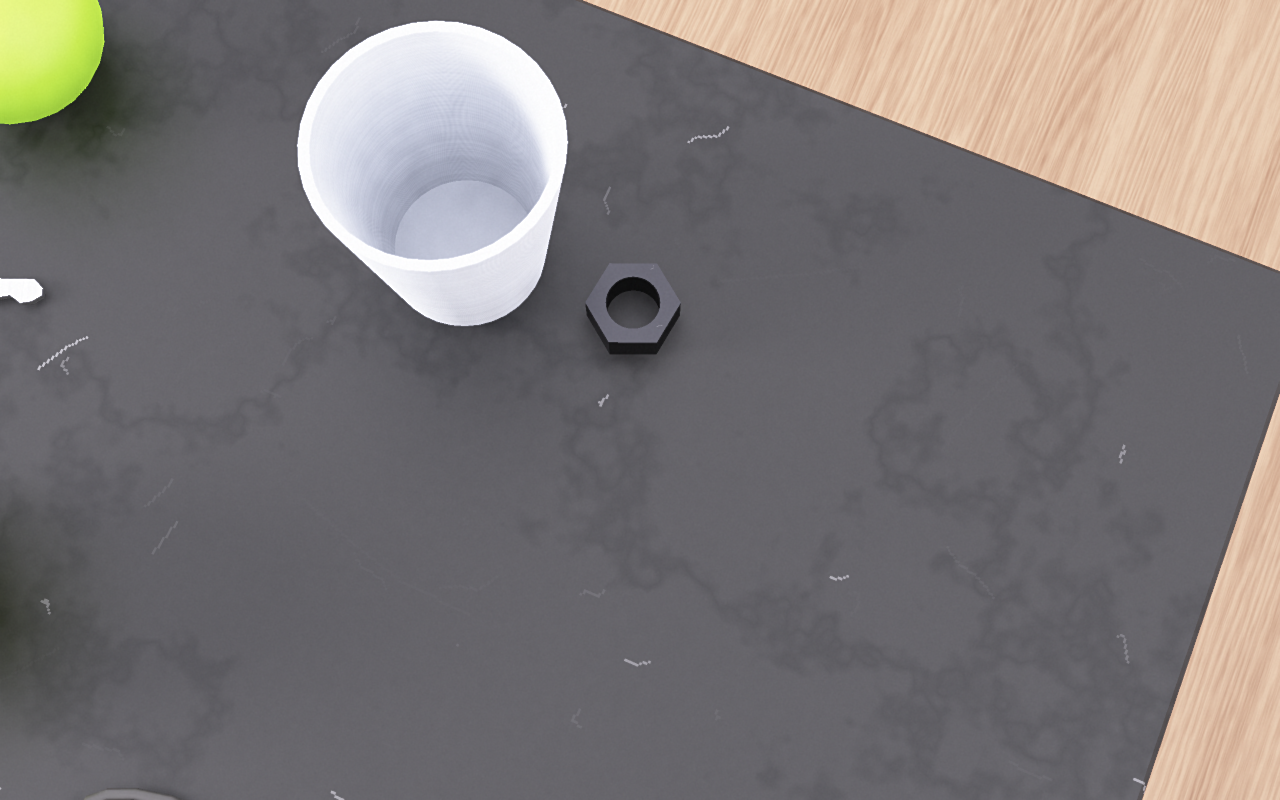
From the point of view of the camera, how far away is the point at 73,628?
0.476 meters

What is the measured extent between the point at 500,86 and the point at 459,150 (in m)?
0.046

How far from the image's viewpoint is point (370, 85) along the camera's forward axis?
444mm

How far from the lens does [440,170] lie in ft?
1.638

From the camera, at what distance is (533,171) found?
47.4cm

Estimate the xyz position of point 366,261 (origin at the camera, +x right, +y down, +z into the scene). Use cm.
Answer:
(-7.5, -3.8, 42.9)

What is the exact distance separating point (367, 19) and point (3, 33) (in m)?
0.115

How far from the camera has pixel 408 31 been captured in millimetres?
433

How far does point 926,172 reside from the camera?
0.512 metres

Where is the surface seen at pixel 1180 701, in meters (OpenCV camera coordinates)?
(0.415, 0.232, 1.210)

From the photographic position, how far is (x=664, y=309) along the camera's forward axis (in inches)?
19.15

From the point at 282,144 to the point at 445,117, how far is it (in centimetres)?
7.2

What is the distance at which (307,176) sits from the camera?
422 millimetres

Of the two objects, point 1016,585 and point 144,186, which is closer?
point 1016,585

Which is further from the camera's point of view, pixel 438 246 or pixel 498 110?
pixel 438 246

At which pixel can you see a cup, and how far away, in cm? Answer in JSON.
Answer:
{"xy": [438, 166], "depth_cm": 49.7}

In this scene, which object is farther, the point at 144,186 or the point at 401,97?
the point at 144,186

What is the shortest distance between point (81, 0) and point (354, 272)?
0.384 ft
